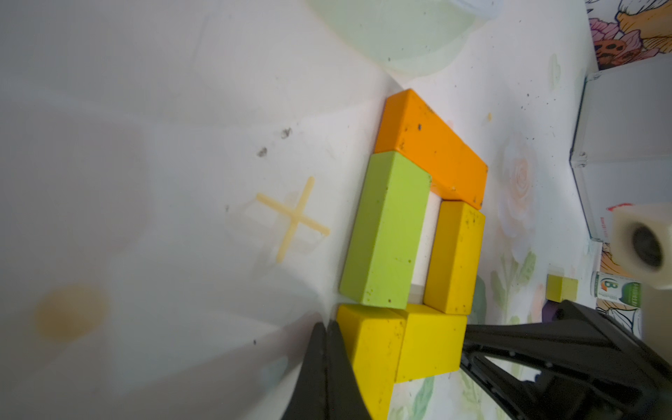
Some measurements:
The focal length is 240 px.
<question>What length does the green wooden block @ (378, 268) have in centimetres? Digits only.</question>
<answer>5.9</answer>
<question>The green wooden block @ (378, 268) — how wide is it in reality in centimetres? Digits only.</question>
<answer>3.2</answer>
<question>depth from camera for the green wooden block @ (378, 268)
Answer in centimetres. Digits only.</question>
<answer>9.5</answer>
